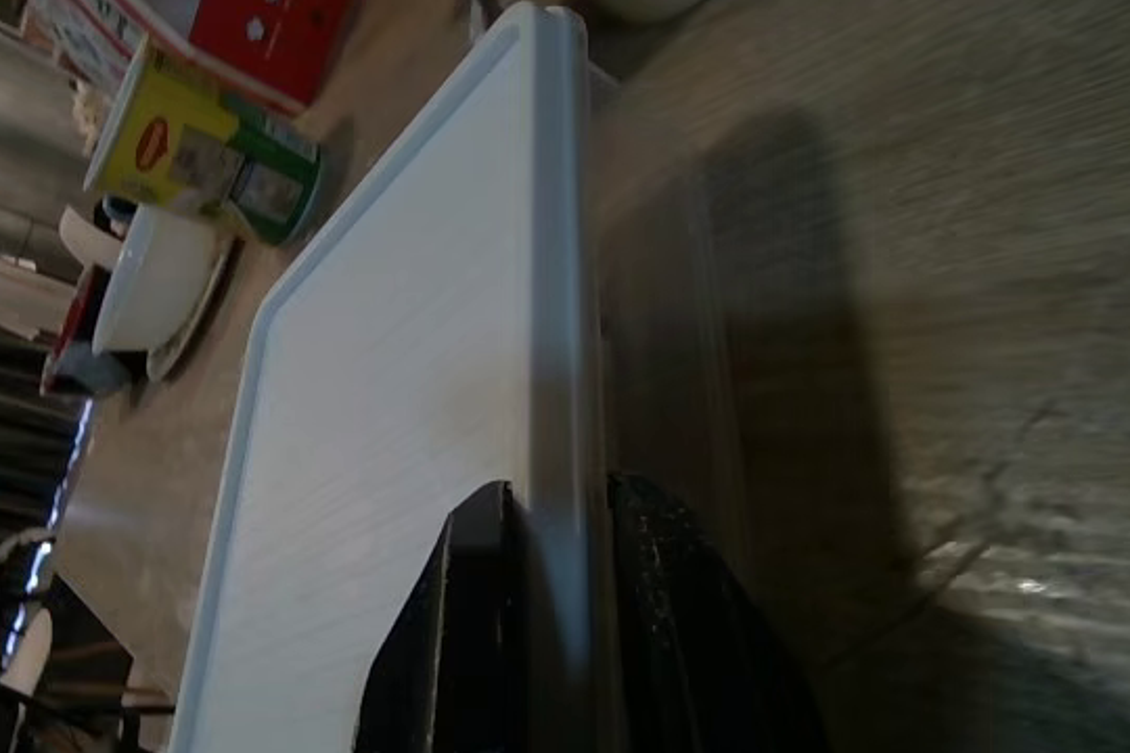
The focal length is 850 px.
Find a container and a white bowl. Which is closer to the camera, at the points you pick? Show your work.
Container: pixel (187, 149), depth ≈ 43.4 cm
White bowl: pixel (160, 279), depth ≈ 59.0 cm
Compare the depths: 43.4 < 59.0
Closer to the camera: container
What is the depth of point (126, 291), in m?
0.59
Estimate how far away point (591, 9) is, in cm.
25.9
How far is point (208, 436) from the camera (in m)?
0.48
